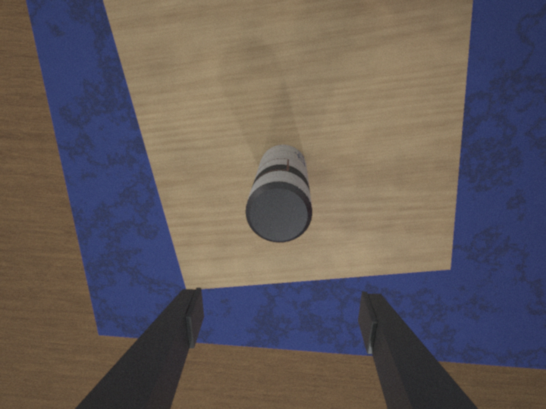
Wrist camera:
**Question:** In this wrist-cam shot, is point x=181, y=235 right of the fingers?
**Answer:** No

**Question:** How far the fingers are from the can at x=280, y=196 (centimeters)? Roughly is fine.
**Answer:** The separation between the fingertips and the can at x=280, y=196 measures 11 cm.

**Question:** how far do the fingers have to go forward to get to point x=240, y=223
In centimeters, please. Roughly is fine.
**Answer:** The remaining forward travel before the fingers are even with point x=240, y=223 is 24 cm.

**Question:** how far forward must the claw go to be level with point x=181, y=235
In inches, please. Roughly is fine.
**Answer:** Along the gripper's pointing direction, point x=181, y=235 lies ahead of the fingertips by 9 in.

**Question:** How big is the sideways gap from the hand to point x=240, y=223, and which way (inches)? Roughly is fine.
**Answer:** To line the gripper up with point x=240, y=223, it needs to move 2 in left.

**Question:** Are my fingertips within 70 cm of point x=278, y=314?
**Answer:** Yes

